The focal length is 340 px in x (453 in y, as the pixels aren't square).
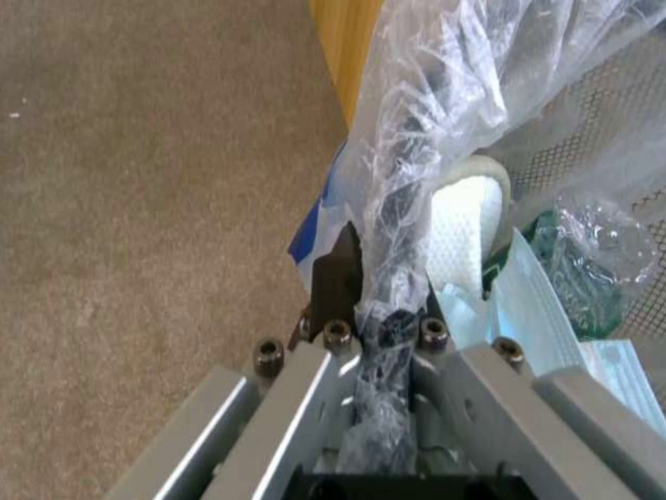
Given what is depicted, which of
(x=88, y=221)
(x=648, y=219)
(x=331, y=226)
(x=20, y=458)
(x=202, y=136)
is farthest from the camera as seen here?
(x=202, y=136)

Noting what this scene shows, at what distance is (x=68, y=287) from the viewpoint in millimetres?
416

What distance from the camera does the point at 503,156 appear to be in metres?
0.228

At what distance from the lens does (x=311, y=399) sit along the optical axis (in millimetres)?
80

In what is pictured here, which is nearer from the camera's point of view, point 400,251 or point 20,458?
point 400,251

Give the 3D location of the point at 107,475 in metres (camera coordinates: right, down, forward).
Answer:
(-0.239, 0.180, 0.358)

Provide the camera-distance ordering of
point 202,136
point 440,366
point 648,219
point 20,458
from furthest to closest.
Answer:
point 202,136, point 20,458, point 648,219, point 440,366

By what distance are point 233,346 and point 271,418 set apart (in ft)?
1.219

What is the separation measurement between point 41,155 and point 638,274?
2.144 feet

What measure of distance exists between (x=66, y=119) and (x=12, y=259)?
169 mm

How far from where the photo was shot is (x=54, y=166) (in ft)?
1.528

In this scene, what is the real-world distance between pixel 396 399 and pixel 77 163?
542mm

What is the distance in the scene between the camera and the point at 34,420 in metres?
0.366

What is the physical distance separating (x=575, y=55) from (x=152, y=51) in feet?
1.962

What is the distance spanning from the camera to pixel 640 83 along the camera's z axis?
7.24 inches

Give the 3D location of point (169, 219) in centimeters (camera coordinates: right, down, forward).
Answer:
(-22.2, -3.1, 46.5)

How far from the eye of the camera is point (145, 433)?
37.7 centimetres

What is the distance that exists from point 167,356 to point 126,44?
1.315 feet

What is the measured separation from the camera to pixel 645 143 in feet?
0.635

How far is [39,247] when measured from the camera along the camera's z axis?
42.7 cm

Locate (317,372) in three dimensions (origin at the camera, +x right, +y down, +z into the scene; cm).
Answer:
(-0.4, 2.3, 8.5)

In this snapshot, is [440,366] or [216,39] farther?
[216,39]

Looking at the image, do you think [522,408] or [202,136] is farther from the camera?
[202,136]
